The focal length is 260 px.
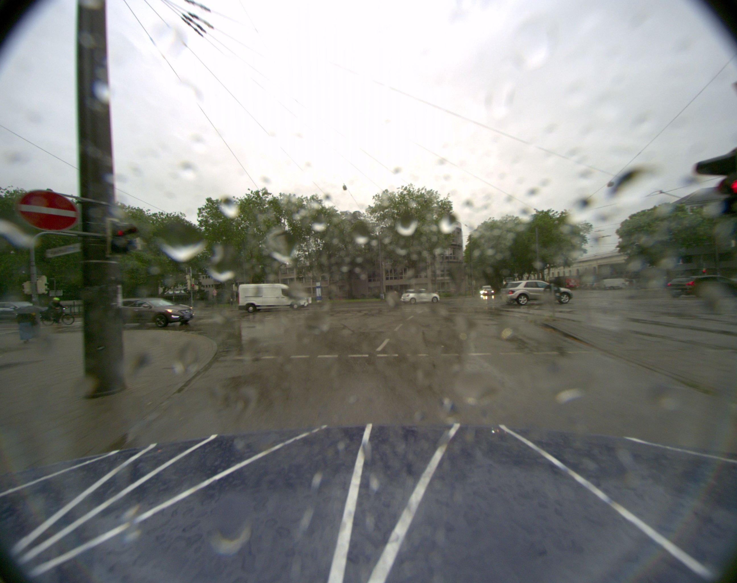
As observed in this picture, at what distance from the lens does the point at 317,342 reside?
8.77 metres

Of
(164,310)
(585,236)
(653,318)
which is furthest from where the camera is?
(585,236)

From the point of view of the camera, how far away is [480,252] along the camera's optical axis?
236 ft

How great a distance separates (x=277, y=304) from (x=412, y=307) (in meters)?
11.5

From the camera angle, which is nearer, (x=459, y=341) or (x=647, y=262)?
(x=459, y=341)

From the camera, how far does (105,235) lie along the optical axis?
4.13 meters

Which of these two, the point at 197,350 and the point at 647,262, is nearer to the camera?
the point at 197,350

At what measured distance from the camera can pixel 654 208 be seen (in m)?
41.0

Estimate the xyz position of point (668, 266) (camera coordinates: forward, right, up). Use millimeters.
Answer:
(41758, 48228, 4560)

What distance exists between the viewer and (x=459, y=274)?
60.2 metres

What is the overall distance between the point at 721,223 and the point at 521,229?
6322 centimetres

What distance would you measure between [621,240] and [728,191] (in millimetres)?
56243

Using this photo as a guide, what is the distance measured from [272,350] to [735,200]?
30.9 feet

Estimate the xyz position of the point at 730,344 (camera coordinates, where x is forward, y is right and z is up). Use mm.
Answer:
(6057, 8432, -1157)

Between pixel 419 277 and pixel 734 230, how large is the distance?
57.7 metres

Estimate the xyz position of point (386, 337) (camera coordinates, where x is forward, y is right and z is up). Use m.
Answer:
(8.93, 0.57, -1.49)

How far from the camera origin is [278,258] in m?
44.2

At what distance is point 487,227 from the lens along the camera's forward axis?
2930 inches

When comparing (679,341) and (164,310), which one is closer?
(679,341)

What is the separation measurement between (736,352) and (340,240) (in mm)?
47169

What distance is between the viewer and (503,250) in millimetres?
68350

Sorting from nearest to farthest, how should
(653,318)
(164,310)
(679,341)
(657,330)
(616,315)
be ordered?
1. (679,341)
2. (657,330)
3. (653,318)
4. (616,315)
5. (164,310)

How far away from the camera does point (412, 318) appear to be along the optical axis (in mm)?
13543
